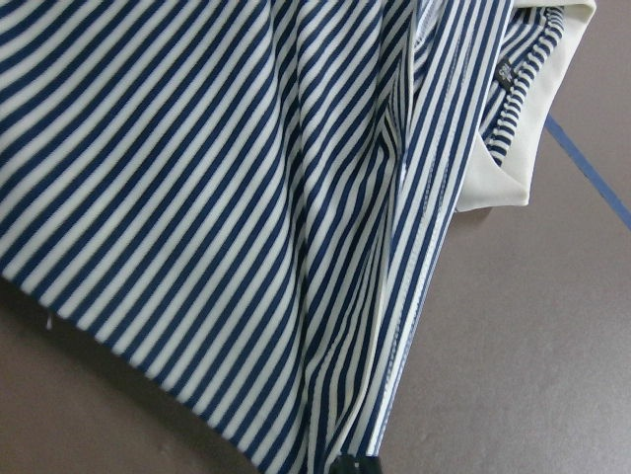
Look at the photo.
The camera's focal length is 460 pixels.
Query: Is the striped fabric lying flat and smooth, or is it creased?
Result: It is creased, with several long folds running through it.
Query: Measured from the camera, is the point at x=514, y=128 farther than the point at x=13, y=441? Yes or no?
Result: yes
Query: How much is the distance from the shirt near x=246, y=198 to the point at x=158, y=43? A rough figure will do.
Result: That's roughly 64mm.
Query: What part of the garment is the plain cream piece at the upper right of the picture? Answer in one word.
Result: Collar
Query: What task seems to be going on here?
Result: A striped garment seems to be being handled, perhaps to fold it or spread it out.
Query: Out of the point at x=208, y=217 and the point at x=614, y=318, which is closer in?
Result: It's the point at x=208, y=217.
